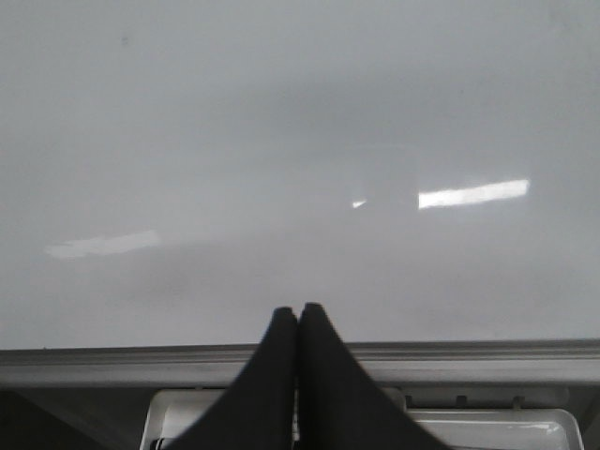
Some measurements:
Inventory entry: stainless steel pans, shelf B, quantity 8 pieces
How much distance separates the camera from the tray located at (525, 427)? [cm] Along the camera's viewing axis, the tray located at (525, 427) is 32.5 cm out.
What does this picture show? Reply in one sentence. A glossy white surface with bright reflections fills most of the view, with a metallic edge, pale rimmed shapes like trays and a dark pointed gripper below it.
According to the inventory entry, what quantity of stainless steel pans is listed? The entry lists 8 pieces.
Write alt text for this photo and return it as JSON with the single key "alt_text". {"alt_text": "Dark gripper tips in front of a shiny white surface with a grey metallic edge"}
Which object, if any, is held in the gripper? No object visible
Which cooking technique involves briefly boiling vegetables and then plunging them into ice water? Blanching
